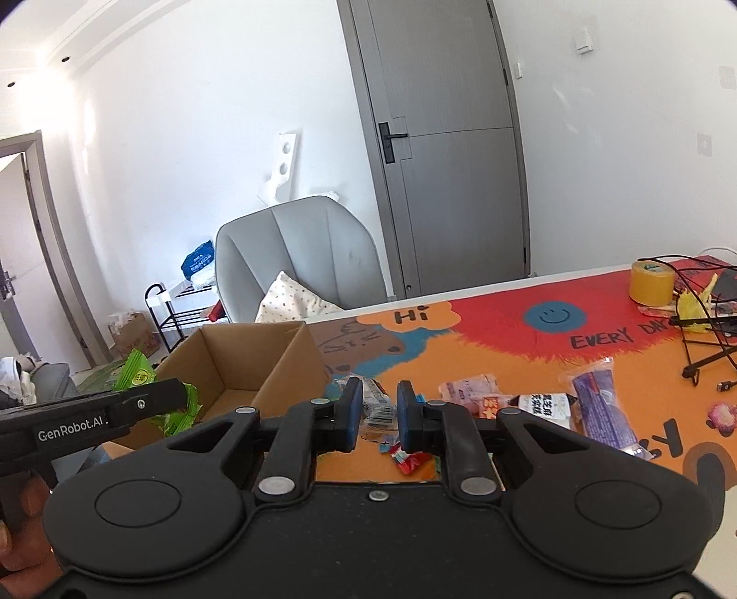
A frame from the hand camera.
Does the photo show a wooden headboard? No.
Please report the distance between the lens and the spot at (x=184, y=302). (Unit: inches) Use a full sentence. Along the camera's viewing axis, the spot at (x=184, y=302) is 82.1 inches out.
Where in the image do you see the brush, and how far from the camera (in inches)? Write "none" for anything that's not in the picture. none
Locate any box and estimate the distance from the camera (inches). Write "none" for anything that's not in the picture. (x=258, y=364), 15.3 inches
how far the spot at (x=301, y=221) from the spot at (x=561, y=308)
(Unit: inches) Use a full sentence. The spot at (x=301, y=221) and the spot at (x=561, y=308) are 29.8 inches apart.
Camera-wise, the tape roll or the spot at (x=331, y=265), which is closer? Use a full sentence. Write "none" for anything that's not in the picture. Between the tape roll and the spot at (x=331, y=265), the one that comes first in depth is the tape roll.
